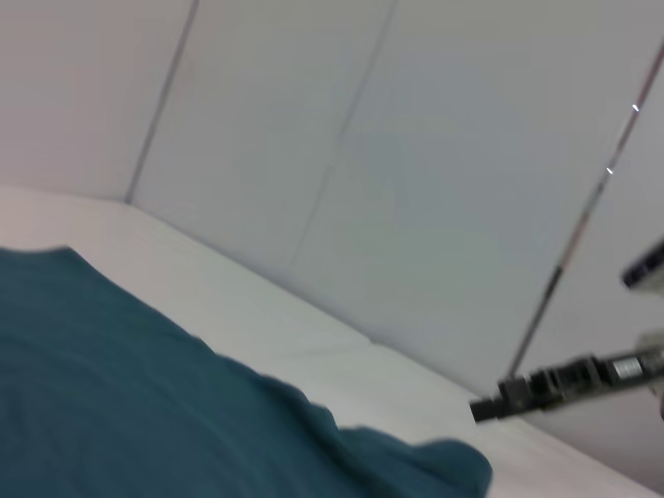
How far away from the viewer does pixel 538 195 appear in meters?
0.858

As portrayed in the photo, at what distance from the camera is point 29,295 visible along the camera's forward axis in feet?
2.029

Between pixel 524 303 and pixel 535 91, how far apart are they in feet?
0.948

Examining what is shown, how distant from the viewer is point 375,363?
0.842m

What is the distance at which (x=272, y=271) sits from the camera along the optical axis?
3.562 ft

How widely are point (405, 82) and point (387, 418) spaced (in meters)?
0.532

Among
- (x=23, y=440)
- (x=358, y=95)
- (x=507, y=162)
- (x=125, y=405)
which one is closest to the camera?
(x=23, y=440)

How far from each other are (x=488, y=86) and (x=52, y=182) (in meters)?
0.728

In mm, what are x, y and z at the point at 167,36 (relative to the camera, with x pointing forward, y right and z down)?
(1165, -288, -397)

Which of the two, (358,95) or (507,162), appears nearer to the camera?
(507,162)

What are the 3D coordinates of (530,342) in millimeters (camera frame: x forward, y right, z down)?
(857, 277, 121)

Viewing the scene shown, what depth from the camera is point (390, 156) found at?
97.7cm

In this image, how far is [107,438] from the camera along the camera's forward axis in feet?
1.425

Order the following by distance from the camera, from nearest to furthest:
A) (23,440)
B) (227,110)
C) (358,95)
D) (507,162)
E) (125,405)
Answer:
(23,440) < (125,405) < (507,162) < (358,95) < (227,110)

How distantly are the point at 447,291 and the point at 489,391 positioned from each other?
0.150 meters

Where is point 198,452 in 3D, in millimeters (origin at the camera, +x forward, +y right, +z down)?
(457, -91, 143)

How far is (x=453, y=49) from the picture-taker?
36.65 inches

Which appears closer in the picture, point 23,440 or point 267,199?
point 23,440

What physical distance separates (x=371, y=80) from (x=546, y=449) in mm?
592

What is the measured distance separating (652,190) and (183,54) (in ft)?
2.739

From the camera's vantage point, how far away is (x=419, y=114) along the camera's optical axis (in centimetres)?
95.5

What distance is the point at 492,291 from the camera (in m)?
0.884

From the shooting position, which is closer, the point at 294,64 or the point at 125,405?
the point at 125,405
